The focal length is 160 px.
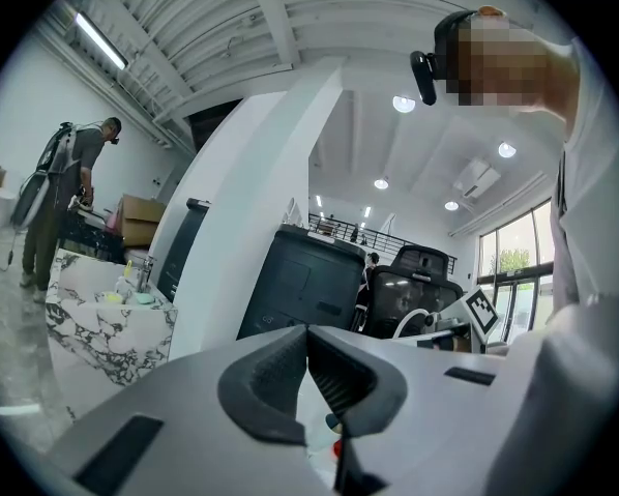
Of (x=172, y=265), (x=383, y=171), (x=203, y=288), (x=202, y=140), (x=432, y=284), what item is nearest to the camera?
(x=203, y=288)

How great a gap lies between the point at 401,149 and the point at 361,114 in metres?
1.656

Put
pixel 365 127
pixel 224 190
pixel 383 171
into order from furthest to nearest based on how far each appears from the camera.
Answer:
pixel 383 171 > pixel 365 127 > pixel 224 190

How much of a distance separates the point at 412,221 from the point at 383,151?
3.087 meters

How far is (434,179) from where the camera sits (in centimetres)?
447.8

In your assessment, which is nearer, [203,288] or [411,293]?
[203,288]

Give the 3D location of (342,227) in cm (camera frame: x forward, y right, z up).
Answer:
(631.3, 133.6, 85.1)

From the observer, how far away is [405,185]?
5.186m

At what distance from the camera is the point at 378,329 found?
29.60 inches

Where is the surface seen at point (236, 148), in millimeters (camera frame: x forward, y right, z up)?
(1256, -683, 951)

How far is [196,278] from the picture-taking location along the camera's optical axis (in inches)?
18.74

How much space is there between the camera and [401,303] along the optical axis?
726 millimetres

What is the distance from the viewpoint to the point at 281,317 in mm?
674

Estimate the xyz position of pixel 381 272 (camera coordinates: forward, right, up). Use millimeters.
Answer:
(833, 405, -138)

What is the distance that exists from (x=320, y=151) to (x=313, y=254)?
5.486m

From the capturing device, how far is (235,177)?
56.1 centimetres

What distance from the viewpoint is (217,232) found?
50.5 cm

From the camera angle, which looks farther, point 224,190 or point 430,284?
point 430,284

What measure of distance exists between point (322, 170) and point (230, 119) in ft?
16.182

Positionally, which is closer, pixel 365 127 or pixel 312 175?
pixel 365 127

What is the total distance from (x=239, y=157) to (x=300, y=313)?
2.444 feet

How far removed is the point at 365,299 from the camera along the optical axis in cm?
88.9

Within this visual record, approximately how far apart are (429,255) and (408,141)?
5042 mm
